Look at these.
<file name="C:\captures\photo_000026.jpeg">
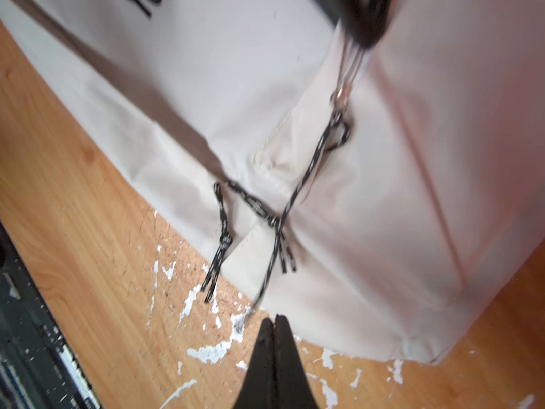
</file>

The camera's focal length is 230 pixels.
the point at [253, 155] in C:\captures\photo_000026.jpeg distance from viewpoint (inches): 6
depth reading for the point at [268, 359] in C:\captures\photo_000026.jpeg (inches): 3
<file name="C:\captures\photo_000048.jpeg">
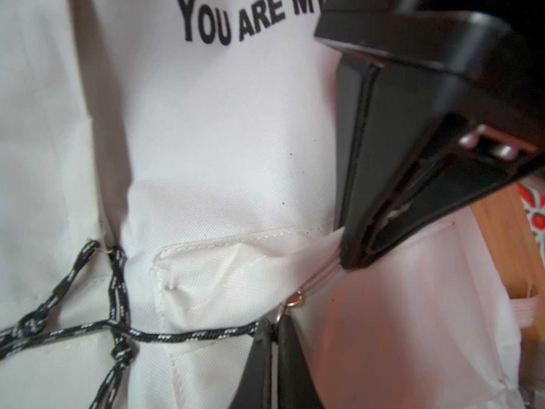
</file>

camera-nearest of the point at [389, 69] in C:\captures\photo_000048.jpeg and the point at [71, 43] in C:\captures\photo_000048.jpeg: point at [389, 69] in C:\captures\photo_000048.jpeg
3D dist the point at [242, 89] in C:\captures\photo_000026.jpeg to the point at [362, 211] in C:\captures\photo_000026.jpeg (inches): 4
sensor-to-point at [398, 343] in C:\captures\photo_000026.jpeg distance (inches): 6
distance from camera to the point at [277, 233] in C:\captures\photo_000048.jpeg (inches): 5
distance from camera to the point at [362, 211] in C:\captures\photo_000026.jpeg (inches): 6
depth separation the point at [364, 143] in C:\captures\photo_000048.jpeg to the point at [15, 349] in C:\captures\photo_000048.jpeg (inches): 1
